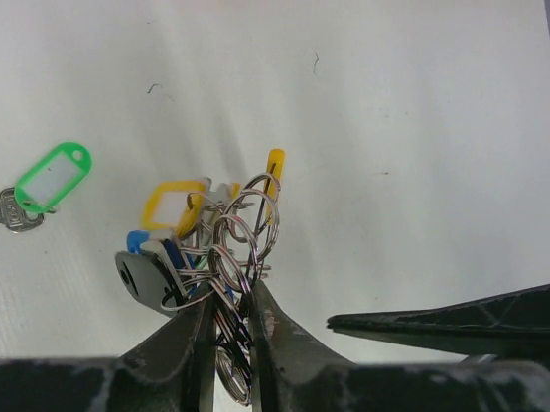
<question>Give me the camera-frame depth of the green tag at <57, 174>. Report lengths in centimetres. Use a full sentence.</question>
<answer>The camera sees the green tag at <57, 174> at a depth of 21.9cm.</answer>
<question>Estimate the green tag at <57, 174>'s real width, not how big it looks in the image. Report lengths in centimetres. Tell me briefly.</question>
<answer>In reality, the green tag at <57, 174> is 2.3cm wide.</answer>
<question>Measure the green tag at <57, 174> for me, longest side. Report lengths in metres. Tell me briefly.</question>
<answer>At its longest, the green tag at <57, 174> measures roughly 0.048m.</answer>
